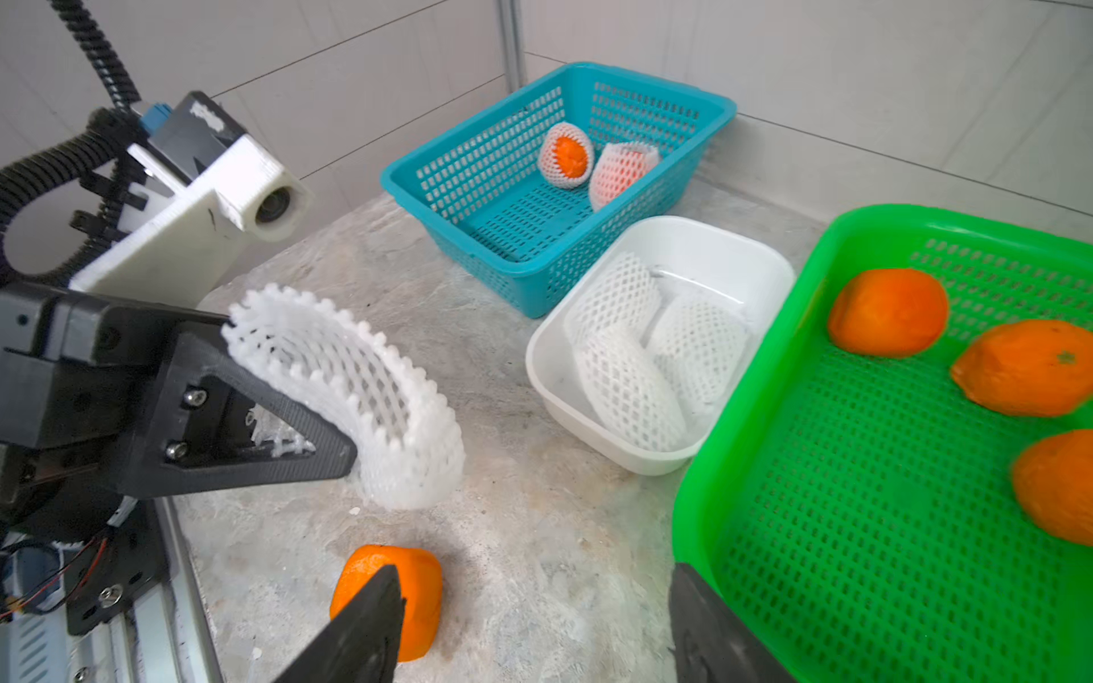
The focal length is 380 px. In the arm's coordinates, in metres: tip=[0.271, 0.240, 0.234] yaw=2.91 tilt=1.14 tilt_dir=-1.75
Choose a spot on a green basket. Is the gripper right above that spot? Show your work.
Green basket: pixel (851, 525)
Spot straight below the gripper: (568, 652)
Offset right in the picture: about 0.214 m
Offset up in the picture: about 0.072 m
Picture right, in the arm's axes = (cos(yaw), sin(yaw)) = (cos(2.91), sin(2.91)) = (-0.973, 0.230)
Picture up, in the arm's axes = (-sin(yaw), cos(yaw)) = (-0.230, -0.973)
Move = offset right * picture right + offset up * picture up = 0.214 * (-0.973, 0.230) + 0.072 * (-0.230, -0.973) = (-0.225, -0.021) m
New position = tip + move = (0.271, 0.240) + (-0.225, -0.021) = (0.046, 0.219) m
Distance to move = sqrt((-0.225)^2 + (-0.021)^2) = 0.226 m
Lined up (within 0.02 m)? 0.226 >= 0.02, so no
